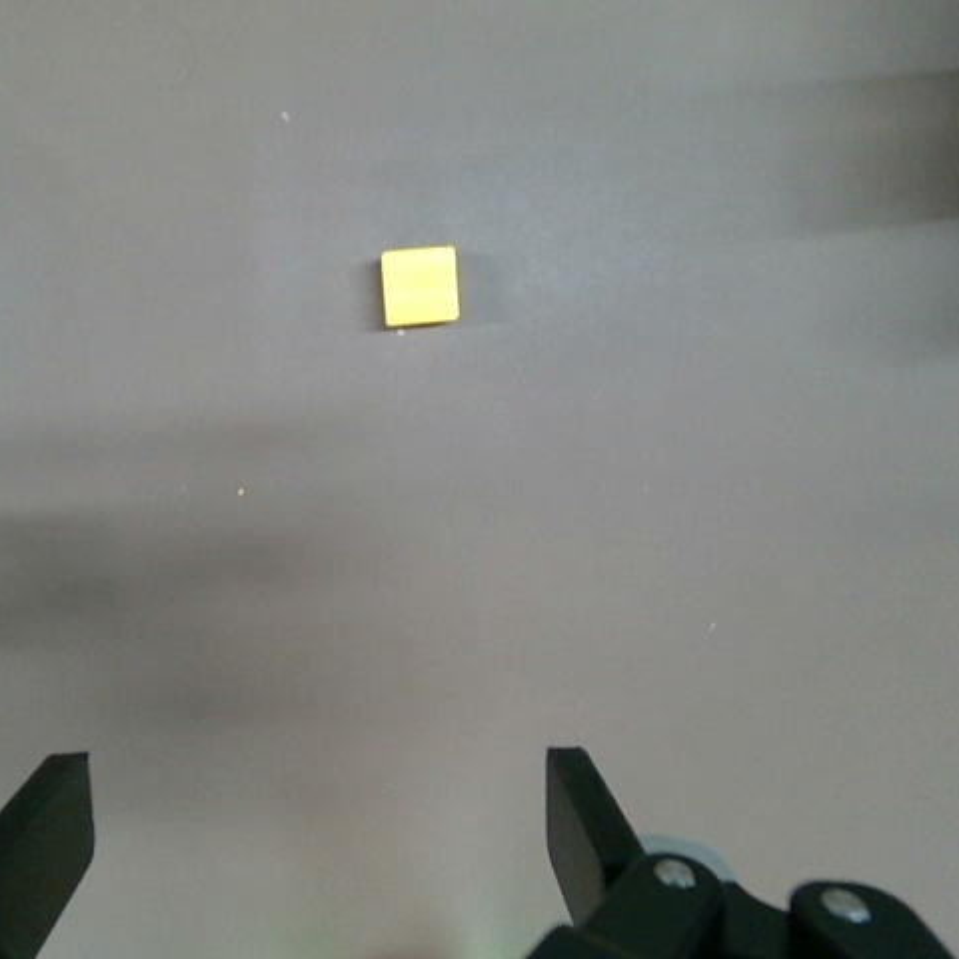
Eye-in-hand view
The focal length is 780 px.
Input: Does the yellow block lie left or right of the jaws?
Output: Right
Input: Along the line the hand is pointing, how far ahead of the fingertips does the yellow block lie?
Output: 38.0 cm
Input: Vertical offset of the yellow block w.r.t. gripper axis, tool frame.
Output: Up by 15.5 cm
